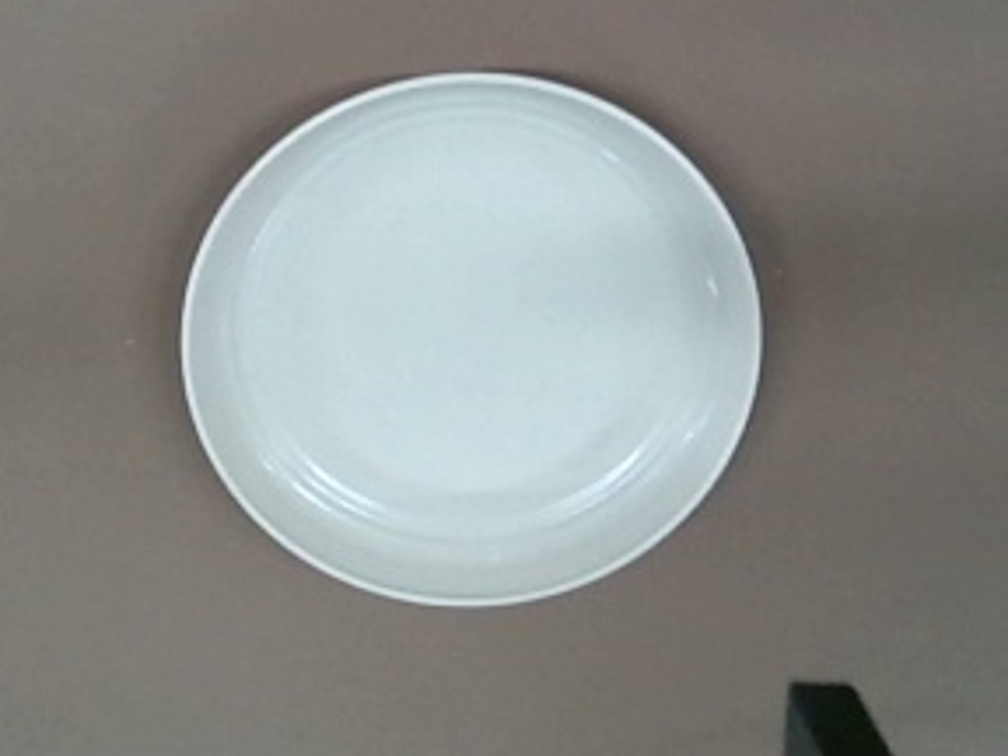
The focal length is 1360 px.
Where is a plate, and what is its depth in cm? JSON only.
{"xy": [474, 299], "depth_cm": 47.7}
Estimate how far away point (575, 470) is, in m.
0.49
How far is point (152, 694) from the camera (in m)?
0.53
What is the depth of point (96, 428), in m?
0.49
